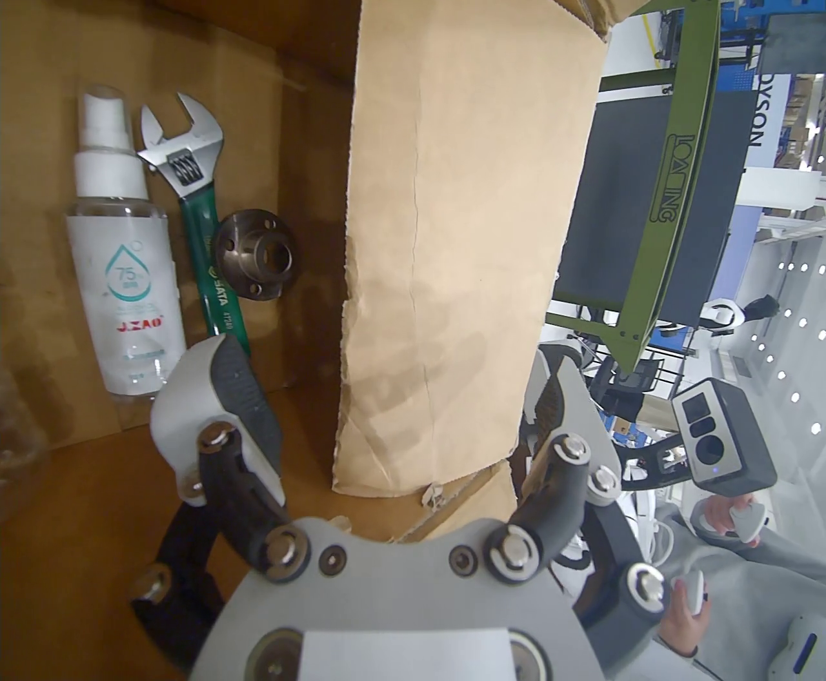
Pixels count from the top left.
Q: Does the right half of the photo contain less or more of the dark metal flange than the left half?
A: less
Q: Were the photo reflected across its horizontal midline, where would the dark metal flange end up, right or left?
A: left
